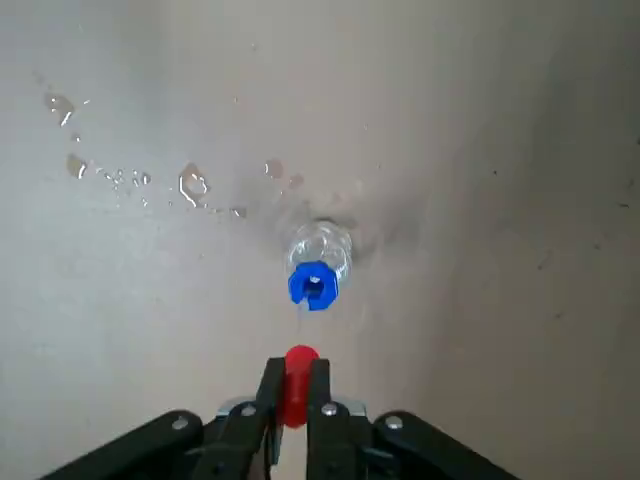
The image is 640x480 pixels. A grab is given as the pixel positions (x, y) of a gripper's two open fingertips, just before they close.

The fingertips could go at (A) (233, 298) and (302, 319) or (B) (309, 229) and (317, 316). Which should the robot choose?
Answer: B

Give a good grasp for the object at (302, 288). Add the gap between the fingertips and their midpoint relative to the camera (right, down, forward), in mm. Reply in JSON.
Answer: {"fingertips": [[281, 264], [353, 283]], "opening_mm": 57, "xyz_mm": [-3, 25, 298]}

